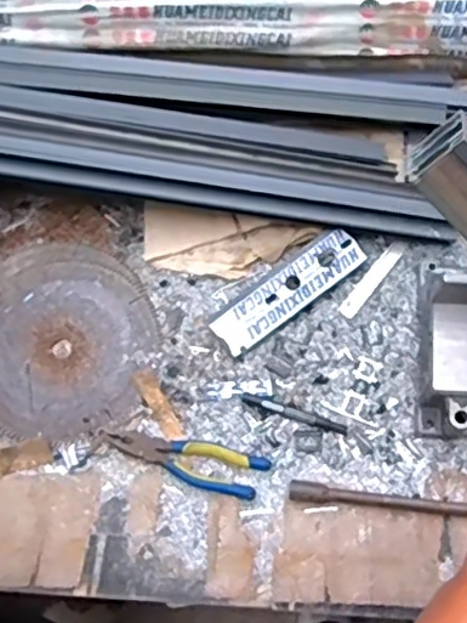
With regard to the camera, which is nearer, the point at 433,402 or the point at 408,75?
the point at 433,402

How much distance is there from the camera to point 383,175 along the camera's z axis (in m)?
0.912

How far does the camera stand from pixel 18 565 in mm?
800

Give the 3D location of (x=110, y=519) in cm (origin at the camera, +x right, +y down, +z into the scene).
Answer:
(-14.0, 24.2, 82.6)

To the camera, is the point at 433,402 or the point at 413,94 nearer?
the point at 433,402

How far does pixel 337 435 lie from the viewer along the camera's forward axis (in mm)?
832

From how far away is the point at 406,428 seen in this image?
826 millimetres

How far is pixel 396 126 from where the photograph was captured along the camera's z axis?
0.925m

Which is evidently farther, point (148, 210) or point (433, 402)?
point (148, 210)

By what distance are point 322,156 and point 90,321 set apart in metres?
0.360

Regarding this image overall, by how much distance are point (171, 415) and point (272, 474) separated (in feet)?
0.464

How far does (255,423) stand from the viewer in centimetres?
84.8

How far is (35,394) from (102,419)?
0.090m

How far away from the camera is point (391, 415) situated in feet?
2.729

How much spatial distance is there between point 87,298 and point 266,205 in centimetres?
25.7

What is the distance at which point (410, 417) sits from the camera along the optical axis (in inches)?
32.60

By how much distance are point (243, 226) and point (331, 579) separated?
0.447m

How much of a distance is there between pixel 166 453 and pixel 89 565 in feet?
0.492

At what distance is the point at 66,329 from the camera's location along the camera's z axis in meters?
0.923

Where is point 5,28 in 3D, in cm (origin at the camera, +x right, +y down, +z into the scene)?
(-28.1, -35.1, 96.2)

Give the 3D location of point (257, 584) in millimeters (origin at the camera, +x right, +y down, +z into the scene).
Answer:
(28, 306, 775)
